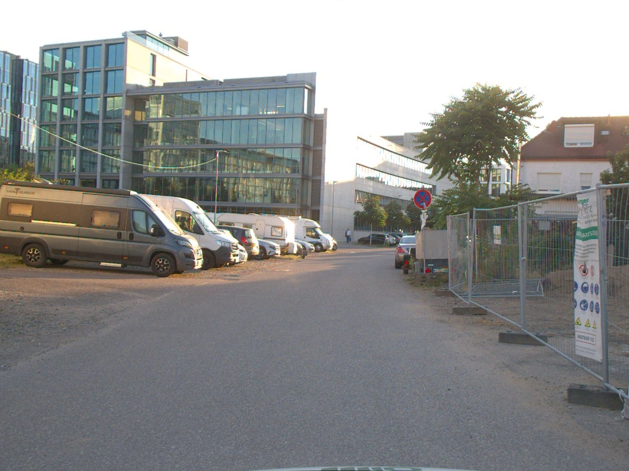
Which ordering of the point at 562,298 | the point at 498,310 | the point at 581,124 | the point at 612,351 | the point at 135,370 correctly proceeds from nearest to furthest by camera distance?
the point at 612,351, the point at 135,370, the point at 498,310, the point at 562,298, the point at 581,124

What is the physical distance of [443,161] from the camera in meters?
20.3

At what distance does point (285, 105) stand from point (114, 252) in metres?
58.9

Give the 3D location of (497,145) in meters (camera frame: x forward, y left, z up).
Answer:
(20.08, -5.85, 2.76)

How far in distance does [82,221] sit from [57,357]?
13.2 meters

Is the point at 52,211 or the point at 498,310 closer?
the point at 498,310

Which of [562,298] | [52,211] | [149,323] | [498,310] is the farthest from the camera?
[52,211]

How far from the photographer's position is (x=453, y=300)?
581 inches

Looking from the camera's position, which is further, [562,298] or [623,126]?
[623,126]

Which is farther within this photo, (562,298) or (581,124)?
(581,124)

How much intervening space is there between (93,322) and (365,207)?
65632mm

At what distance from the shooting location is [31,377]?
21.6ft

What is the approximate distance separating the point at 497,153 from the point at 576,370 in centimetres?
1355

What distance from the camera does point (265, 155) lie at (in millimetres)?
78031

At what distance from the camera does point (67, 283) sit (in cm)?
1487

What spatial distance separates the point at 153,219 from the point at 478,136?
34.9ft

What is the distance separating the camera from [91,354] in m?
7.96

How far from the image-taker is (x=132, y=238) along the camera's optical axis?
19899mm

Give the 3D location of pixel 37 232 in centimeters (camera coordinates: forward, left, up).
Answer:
(2013, 861, 8)

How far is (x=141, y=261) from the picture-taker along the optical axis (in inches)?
790

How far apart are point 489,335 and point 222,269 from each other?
52.9 feet

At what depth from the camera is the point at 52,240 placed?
20134 mm

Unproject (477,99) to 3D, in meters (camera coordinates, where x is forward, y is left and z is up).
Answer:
(20.52, -5.33, 4.24)
